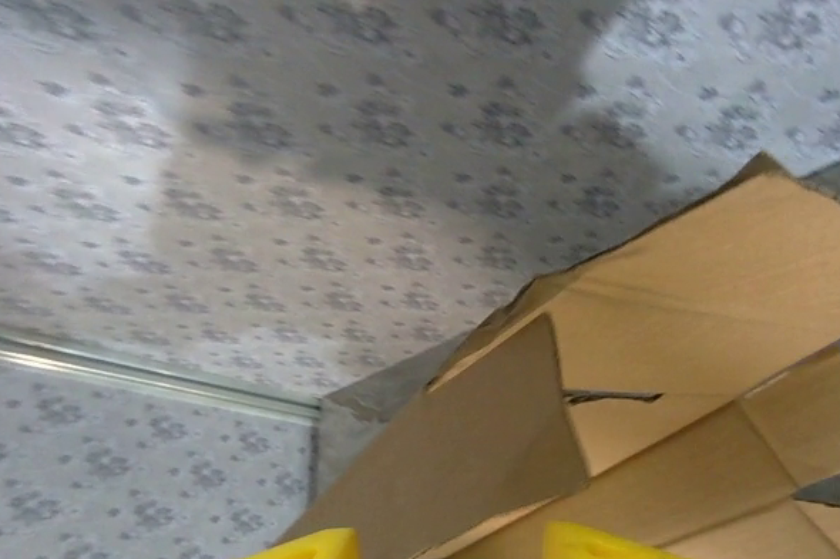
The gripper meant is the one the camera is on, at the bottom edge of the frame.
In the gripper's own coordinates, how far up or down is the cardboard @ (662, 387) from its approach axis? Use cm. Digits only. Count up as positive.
-3.1
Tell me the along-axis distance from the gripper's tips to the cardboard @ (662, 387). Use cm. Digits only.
10.9
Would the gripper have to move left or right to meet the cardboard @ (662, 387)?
right
